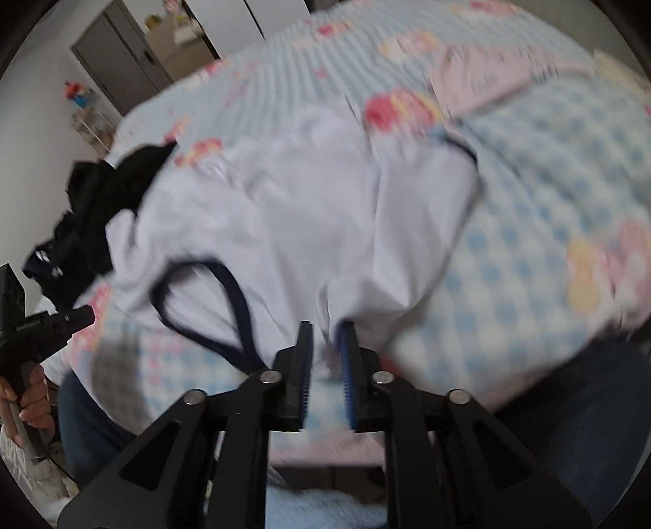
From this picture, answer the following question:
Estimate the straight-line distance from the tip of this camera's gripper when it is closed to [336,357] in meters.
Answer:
0.02

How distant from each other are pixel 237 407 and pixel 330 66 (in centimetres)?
61.5

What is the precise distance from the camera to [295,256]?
0.19 metres

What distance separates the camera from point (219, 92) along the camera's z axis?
22.77 inches

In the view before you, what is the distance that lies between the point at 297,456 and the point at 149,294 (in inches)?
9.31

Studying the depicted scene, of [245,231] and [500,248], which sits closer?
[500,248]

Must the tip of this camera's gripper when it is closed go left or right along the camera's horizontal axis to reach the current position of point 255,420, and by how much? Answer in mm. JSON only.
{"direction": "left", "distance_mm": 20}

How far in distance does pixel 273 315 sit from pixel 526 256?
0.622 ft

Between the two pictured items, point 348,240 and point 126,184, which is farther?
point 126,184

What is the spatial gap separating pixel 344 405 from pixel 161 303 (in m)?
0.22

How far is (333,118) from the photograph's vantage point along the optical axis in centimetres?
25.3

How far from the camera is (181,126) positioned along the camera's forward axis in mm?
554

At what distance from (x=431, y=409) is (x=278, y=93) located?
0.57m

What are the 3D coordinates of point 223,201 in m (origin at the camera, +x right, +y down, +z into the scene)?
(-0.108, -0.070, 0.248)

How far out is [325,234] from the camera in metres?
0.19

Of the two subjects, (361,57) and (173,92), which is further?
(173,92)

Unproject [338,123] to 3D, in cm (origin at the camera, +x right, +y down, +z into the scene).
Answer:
(1.6, -15.9, 24.7)

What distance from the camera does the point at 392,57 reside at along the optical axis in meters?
0.36

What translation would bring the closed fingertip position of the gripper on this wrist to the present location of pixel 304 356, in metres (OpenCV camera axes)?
(-0.009, -0.001, -0.036)

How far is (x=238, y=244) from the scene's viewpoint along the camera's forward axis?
0.709ft

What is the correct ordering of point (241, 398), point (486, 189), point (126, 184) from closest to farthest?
1. point (241, 398)
2. point (486, 189)
3. point (126, 184)

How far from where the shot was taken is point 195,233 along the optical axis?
0.806 feet

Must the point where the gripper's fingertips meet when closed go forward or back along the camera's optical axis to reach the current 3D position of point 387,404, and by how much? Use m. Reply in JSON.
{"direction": "back", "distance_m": 0.061}

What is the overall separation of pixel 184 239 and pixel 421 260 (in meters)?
0.24

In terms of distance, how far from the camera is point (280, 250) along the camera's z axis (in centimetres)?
19.2

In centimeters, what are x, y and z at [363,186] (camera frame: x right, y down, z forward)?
(3.3, -6.5, 19.7)

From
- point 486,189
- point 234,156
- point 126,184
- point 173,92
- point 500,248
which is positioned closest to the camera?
point 500,248
